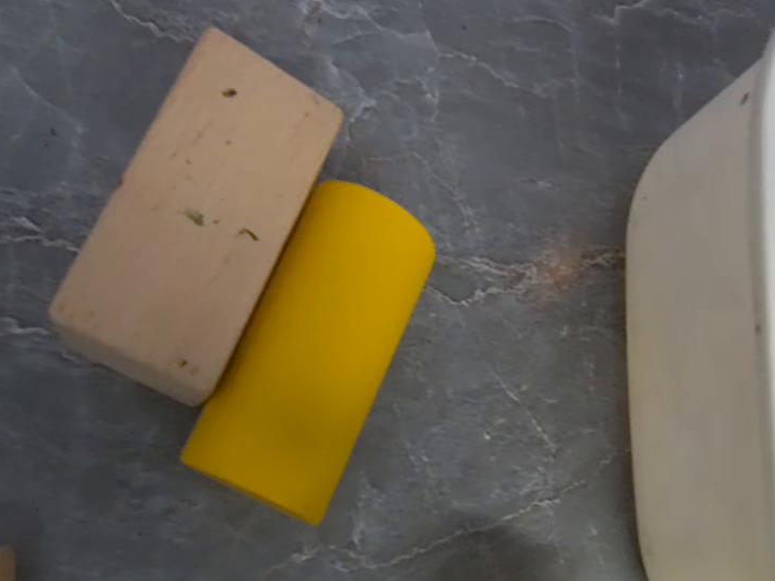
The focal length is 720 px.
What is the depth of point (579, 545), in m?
0.19
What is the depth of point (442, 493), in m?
0.17
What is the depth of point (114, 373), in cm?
14.9
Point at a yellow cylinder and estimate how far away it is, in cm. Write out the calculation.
Location: (287, 411)
Opposite edges: (248, 493), (385, 197)
Size in pixels = √((385 − 248)² + (493 − 197)²) = 326 px
Actual size ≈ 6.0 cm
Depth = focal length × actual size / size in pixels = 720 × 6.0 / 326 = 13.3 cm
